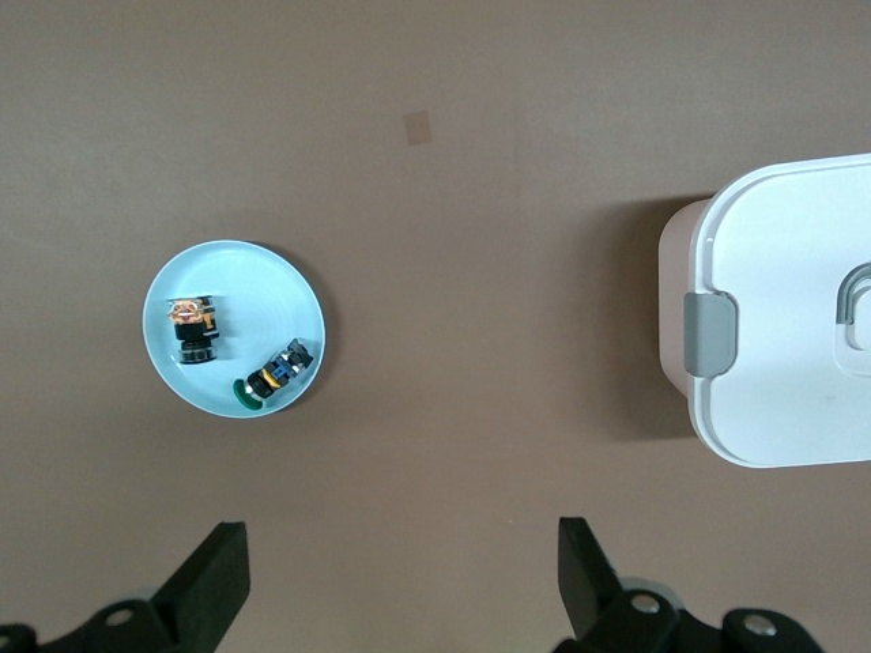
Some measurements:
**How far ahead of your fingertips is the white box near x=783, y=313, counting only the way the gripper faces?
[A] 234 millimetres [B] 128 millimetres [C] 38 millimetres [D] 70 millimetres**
A

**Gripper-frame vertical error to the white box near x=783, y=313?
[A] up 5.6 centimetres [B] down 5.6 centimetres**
A

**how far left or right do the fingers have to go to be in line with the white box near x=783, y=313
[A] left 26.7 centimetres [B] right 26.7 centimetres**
B

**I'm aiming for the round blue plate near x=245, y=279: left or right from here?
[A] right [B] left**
B

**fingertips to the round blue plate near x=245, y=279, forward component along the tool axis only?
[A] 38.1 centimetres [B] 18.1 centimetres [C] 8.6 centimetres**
A

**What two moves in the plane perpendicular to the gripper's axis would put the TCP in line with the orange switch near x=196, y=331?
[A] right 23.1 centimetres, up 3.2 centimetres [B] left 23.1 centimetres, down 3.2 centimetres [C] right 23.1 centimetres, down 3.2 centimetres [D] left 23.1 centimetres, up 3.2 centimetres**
D

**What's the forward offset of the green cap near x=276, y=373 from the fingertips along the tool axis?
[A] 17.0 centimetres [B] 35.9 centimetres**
B

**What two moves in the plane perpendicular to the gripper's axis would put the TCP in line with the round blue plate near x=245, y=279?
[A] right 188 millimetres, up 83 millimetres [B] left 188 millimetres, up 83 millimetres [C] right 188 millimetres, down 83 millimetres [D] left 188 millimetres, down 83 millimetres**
B

